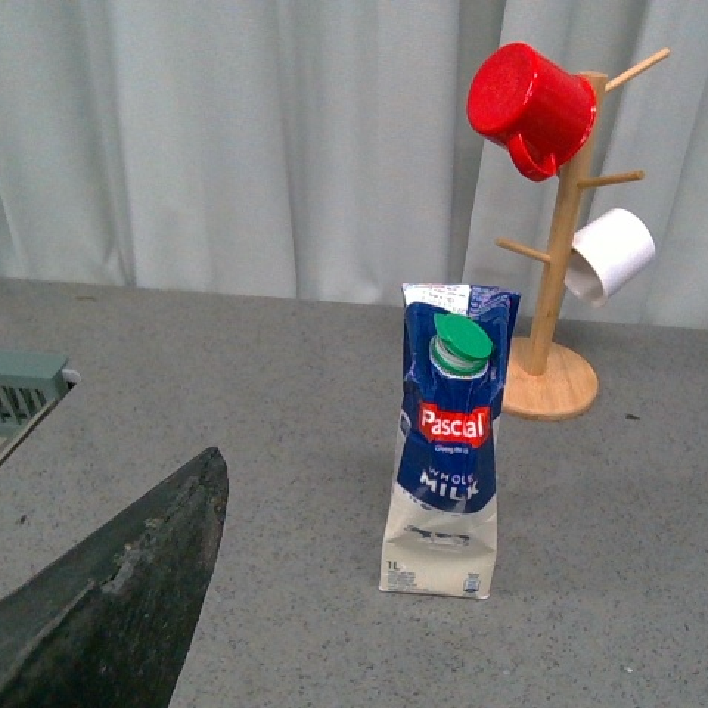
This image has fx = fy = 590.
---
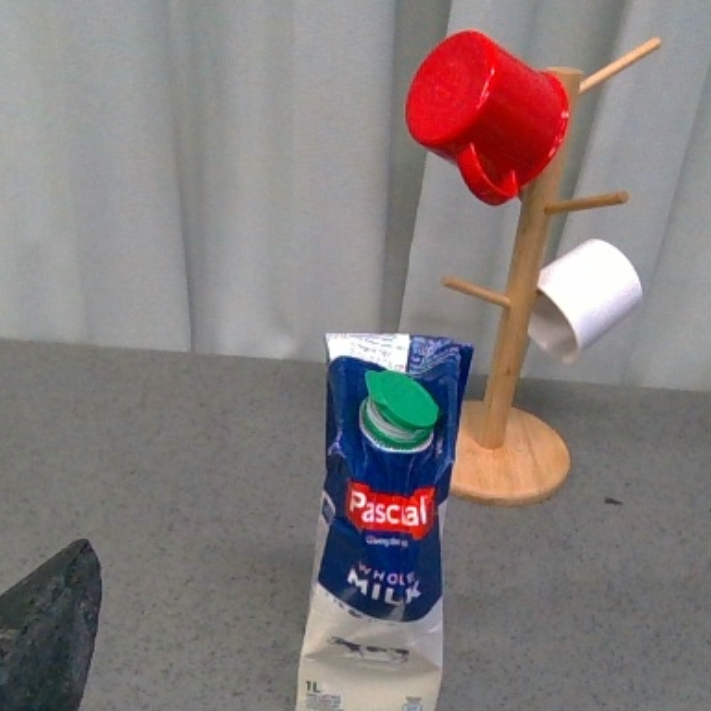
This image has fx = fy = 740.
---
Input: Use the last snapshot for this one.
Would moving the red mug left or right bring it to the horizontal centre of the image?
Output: left
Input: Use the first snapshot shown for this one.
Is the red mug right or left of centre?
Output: right
